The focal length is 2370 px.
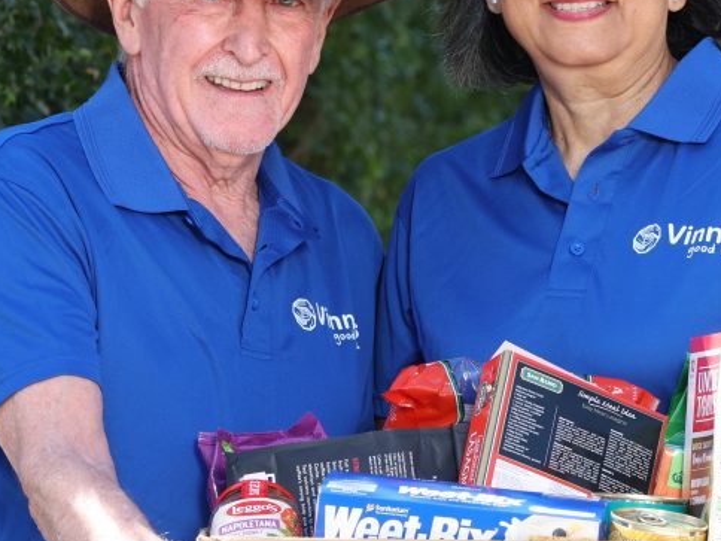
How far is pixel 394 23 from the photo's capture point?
22.0ft

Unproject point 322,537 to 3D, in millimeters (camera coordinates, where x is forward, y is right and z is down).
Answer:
(2636, -42, 296)

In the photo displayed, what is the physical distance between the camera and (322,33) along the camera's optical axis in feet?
10.9

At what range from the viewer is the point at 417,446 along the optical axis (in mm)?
2988

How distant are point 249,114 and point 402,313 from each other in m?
0.43

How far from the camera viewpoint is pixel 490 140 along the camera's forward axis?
11.5ft

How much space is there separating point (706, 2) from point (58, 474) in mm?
1356

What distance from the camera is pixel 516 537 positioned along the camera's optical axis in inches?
103

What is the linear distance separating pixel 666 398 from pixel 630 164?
14.3 inches

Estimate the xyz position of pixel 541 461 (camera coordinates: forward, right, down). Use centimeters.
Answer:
(282, 22, 23)

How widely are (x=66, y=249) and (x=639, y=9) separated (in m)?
0.93

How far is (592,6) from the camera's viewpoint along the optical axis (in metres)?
3.32

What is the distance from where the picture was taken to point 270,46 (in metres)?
3.18

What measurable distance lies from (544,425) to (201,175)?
0.62 metres

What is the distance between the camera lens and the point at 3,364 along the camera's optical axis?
2769 mm

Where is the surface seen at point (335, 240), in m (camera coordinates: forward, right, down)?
(3.34, -0.03, -0.04)

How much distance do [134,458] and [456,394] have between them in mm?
431

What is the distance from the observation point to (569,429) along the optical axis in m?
2.85
